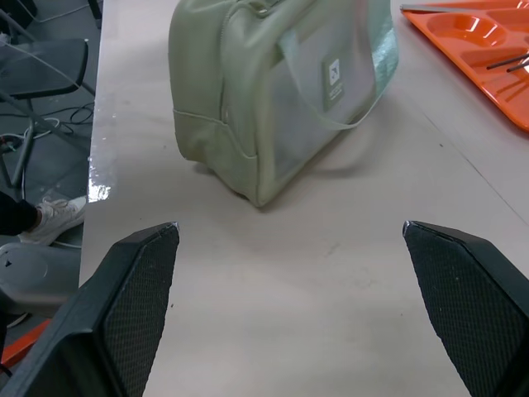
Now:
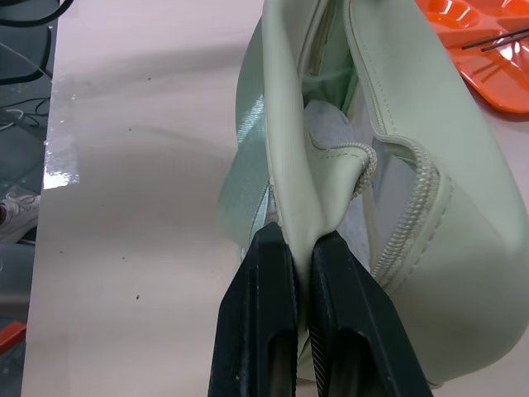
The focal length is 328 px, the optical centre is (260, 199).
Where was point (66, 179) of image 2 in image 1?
[108, 193]
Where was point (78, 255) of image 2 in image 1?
hidden
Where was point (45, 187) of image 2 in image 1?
[90, 200]
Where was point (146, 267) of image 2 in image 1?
[180, 277]
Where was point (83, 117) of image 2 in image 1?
[122, 134]
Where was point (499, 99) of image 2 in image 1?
[524, 119]
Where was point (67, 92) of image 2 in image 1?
[108, 110]
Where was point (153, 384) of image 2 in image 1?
[186, 384]
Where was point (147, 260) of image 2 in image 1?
[181, 270]
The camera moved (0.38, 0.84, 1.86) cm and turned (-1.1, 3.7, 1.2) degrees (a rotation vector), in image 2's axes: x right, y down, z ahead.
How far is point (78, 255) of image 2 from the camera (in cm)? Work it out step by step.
In image 1: hidden, so can't triangulate
Estimated depth ≈ 23.3 cm
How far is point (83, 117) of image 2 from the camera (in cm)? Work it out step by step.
In image 1: (122, 134)
Lens distortion: small
Without the rotation = (122, 134) rotated by (1.1, -3.7, -1.2) degrees = (94, 129)
Parallax in y = 129 - 117 = 12 px
Pixels from centre = 129 - 199 = -70 px
Depth = (focal length · move down - pixels from centre · move ahead) / parallax = (328 · 0.84 - (-70) · 1.86) / 12 = (275.52 - (-130.2)) / 12 = 405.72 / 12 = 33.8 cm
